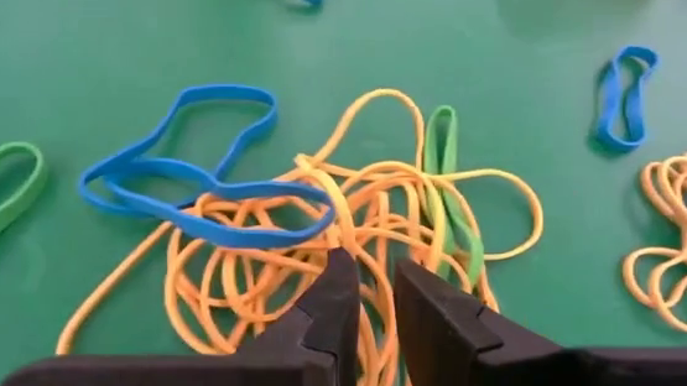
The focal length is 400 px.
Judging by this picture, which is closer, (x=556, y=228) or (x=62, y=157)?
(x=62, y=157)

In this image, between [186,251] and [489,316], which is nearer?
[489,316]

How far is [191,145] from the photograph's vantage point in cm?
14.8

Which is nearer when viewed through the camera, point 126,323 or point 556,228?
point 126,323

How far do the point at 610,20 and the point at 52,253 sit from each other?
30.1cm

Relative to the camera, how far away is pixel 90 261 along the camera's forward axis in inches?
4.81

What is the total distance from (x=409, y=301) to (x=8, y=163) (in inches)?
5.36

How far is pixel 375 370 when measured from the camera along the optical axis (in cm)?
11.6

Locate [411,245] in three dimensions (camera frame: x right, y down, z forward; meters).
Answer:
(0.023, 0.018, 0.135)

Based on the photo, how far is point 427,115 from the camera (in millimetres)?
176

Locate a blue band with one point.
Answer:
(193, 163)

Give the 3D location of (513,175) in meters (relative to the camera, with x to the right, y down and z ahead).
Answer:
(0.071, -0.007, 0.169)

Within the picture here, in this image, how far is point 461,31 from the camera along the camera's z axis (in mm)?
209

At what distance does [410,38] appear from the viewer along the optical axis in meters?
0.199

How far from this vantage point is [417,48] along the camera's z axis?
196 mm

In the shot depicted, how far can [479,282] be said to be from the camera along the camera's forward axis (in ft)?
0.457

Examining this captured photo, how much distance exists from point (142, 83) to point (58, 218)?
0.061 meters

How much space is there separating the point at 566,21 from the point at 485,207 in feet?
0.477
